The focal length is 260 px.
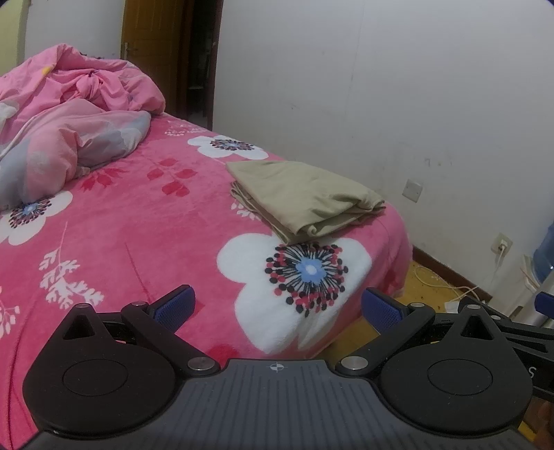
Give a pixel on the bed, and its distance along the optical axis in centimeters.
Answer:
(121, 242), 34.3 centimeters

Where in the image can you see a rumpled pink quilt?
(69, 114)

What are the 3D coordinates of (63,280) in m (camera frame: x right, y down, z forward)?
(-0.294, 0.072, 0.257)

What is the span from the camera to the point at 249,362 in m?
0.063

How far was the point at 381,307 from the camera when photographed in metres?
0.115

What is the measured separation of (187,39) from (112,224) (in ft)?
8.793

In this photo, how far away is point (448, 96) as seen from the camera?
0.805 metres

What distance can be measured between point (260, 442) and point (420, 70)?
1.241m

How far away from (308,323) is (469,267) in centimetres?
111.3

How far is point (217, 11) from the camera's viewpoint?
1.512m

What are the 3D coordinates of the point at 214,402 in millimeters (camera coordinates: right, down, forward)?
(-14, 39, 47)

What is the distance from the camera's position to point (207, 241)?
369mm

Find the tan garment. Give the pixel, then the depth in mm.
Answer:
[305,197], 402 mm

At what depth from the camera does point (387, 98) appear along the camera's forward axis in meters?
1.008

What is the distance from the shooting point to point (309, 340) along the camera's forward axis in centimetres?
31.3

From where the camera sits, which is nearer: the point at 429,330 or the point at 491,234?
the point at 429,330

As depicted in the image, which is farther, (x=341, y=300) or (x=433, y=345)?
(x=341, y=300)

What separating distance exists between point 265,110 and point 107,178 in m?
1.271

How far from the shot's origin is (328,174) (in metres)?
0.529

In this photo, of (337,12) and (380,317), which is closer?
(380,317)
